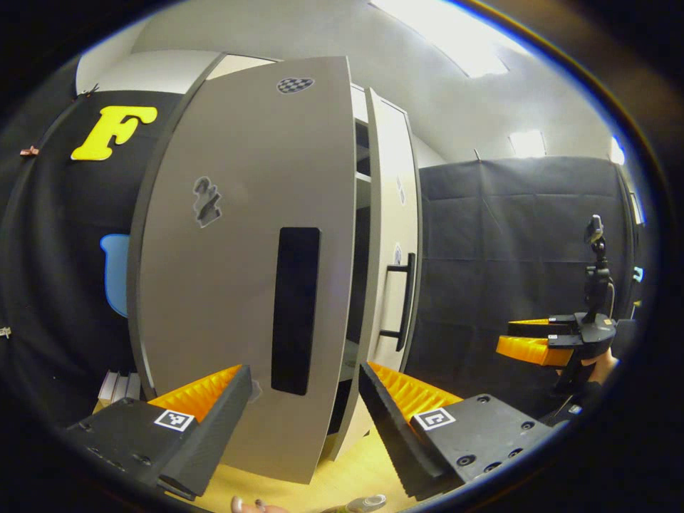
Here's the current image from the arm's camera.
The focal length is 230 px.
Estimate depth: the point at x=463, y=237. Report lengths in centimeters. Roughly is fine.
111 centimeters.
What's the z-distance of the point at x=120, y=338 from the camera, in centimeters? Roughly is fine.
43 centimeters.
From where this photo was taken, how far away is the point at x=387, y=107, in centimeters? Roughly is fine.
50 centimeters.
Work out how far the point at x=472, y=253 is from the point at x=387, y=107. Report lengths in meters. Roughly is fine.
0.91 meters.
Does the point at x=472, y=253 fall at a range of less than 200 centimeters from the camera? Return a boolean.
True
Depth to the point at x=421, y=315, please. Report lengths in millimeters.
1156 millimeters.
